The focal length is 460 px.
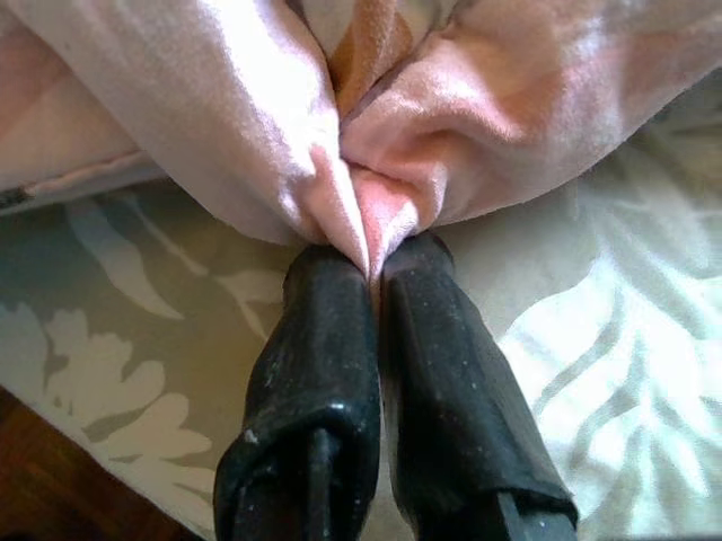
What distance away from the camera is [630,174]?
116 millimetres

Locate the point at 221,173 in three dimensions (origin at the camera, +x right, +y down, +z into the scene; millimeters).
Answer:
(-22, -15, 74)

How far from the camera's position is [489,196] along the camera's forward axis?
0.291 ft

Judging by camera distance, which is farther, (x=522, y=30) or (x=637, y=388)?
(x=637, y=388)

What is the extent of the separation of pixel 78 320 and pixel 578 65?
0.422 feet

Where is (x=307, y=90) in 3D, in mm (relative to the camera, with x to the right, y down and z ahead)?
(-8, -29, 75)

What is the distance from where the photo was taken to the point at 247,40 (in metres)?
0.066

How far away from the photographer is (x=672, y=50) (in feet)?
0.225

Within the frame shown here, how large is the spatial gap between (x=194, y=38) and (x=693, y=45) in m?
0.074

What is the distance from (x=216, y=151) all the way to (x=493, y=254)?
0.068 m

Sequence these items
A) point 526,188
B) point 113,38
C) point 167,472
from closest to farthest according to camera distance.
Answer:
point 113,38 < point 526,188 < point 167,472

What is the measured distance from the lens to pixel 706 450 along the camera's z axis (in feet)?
0.326

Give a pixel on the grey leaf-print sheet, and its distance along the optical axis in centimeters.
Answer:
[609, 339], 10.6 centimeters

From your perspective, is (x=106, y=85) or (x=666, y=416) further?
(x=666, y=416)

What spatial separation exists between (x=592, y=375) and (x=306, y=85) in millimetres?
89

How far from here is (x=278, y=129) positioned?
69mm

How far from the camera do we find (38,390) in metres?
0.120

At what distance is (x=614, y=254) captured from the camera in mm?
111
